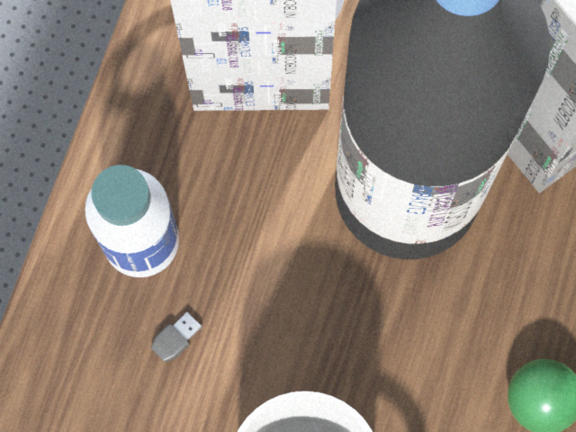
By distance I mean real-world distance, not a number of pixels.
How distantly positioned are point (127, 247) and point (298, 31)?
148 millimetres

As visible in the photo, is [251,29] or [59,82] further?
[59,82]

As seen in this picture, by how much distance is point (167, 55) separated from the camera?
0.853m

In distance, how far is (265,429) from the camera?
769 mm

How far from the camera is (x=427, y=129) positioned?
1.944ft

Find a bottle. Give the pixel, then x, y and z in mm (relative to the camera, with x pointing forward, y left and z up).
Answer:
[132,220], at (727, 82, -3)

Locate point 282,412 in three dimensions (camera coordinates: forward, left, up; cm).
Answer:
(73.6, 0.3, -10.5)

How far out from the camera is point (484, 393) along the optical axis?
79.8 cm

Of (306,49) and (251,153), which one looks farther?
(251,153)

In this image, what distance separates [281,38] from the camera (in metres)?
0.732

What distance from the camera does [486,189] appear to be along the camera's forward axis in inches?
28.61

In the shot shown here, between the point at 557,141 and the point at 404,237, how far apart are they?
0.323 ft

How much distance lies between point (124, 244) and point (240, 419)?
129 millimetres

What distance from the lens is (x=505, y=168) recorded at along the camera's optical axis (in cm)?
83.3

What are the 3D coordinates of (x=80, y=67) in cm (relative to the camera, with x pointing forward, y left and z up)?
(170.0, 25.6, 18.2)

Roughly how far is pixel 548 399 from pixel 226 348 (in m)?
0.187

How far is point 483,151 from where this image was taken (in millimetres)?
627

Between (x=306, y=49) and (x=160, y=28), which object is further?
(x=160, y=28)
